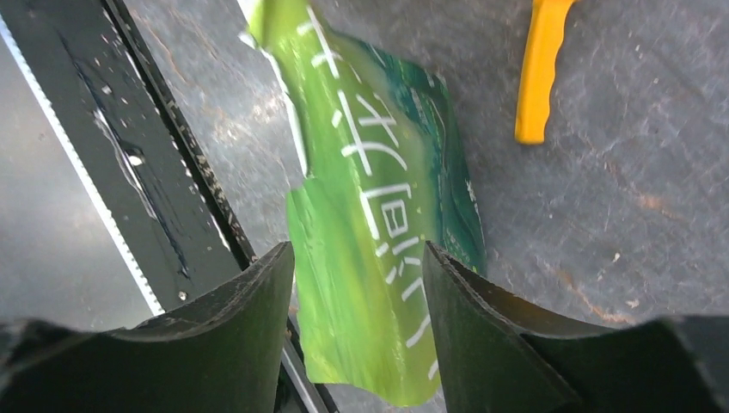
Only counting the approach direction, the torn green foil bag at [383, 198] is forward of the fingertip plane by 0.03 metres.
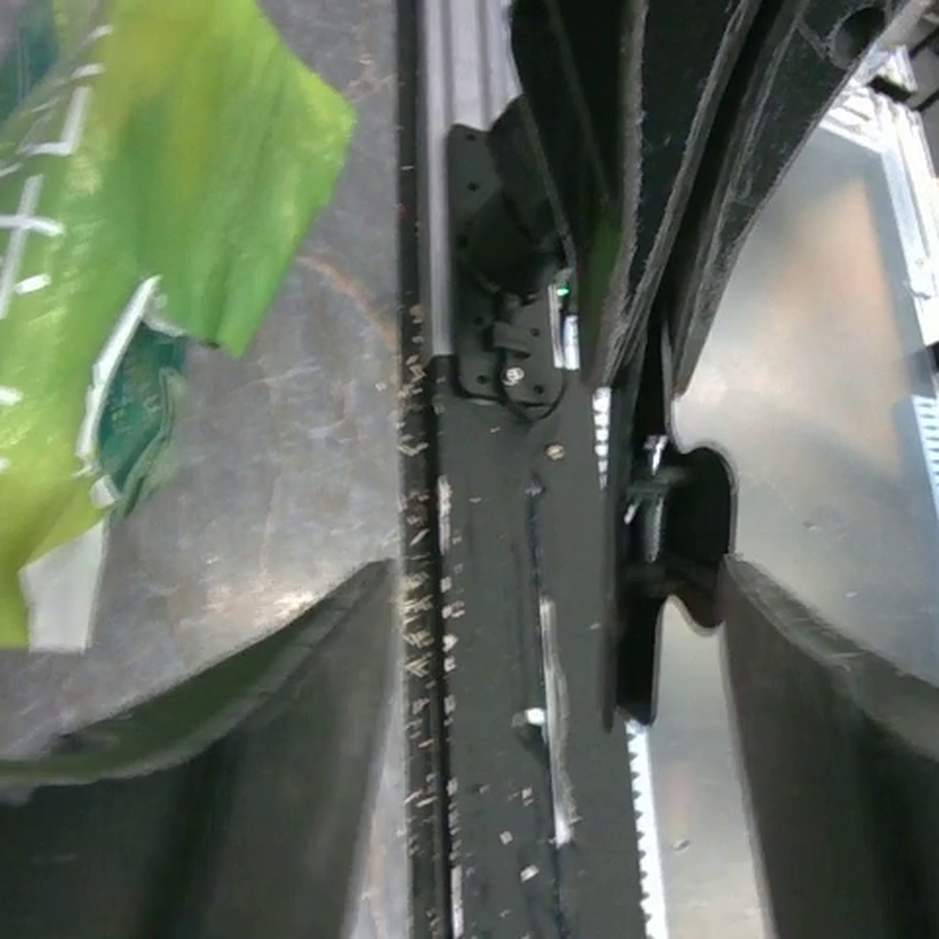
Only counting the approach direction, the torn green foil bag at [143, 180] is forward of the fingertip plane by 0.15 metres.
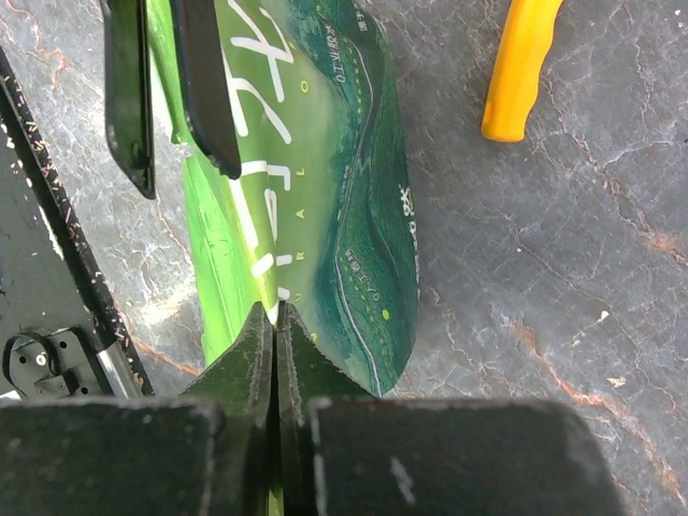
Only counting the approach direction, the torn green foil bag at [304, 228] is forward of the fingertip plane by 0.02 metres.
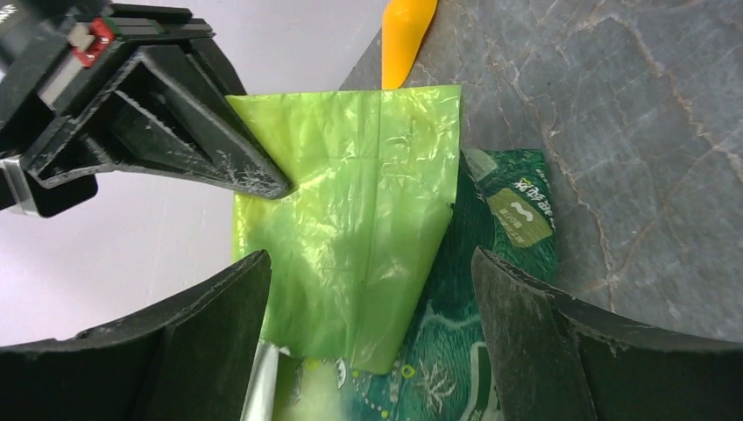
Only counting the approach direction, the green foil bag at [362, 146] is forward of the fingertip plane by 0.05 metres.
